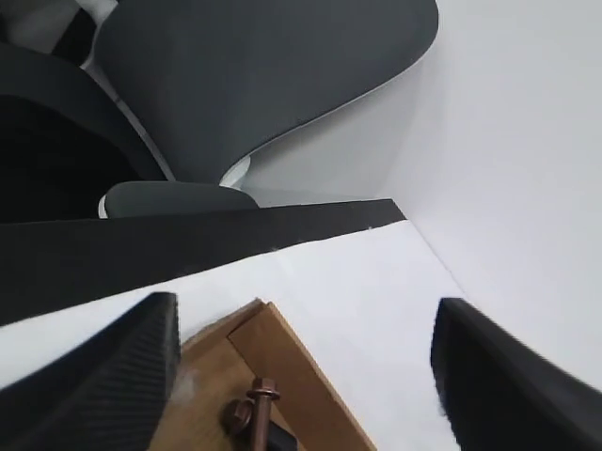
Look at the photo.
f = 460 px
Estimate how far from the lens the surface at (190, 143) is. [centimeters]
It's 74.6 cm away.
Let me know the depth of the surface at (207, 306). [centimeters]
I'd estimate 30.6 cm.
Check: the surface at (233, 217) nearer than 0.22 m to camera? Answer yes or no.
no
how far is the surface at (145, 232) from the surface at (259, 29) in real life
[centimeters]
My estimate is 49.0 cm.
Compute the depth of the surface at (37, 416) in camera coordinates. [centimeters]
Depth: 6.5 cm.
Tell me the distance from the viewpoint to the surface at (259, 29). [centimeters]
70.3 cm or so.
